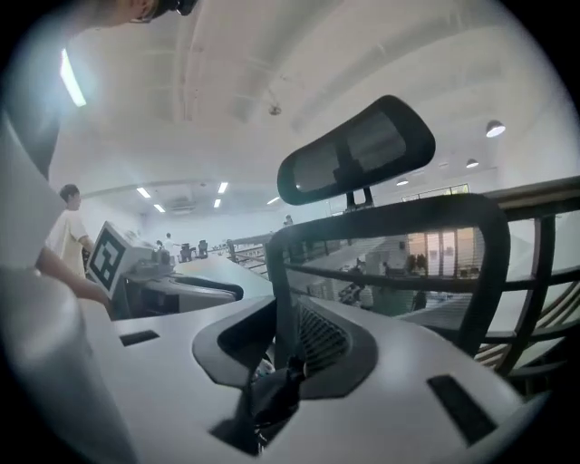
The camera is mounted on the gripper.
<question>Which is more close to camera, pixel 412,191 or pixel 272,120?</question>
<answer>Pixel 272,120.</answer>
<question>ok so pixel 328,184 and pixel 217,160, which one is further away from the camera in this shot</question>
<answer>Pixel 217,160.</answer>
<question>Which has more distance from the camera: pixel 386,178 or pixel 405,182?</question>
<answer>Pixel 405,182.</answer>
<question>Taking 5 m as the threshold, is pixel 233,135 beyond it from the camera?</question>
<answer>No.</answer>
